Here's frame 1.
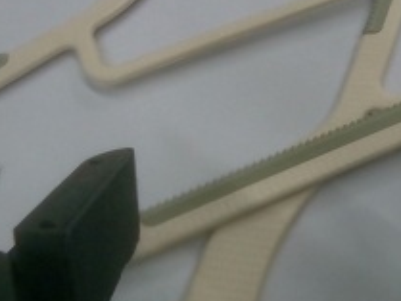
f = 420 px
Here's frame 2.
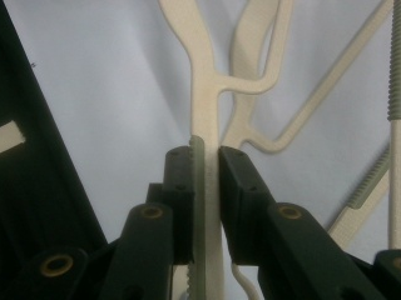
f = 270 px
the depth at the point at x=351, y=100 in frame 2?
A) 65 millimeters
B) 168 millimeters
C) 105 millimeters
B

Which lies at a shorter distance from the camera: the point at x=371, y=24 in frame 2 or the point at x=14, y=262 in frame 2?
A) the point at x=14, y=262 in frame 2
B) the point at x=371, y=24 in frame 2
B

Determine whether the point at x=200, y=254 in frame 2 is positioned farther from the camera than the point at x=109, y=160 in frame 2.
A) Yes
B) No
B

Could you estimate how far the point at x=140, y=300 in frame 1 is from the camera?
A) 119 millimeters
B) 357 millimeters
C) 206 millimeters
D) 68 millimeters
A

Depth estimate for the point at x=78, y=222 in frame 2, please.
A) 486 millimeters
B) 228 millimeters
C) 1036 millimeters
B

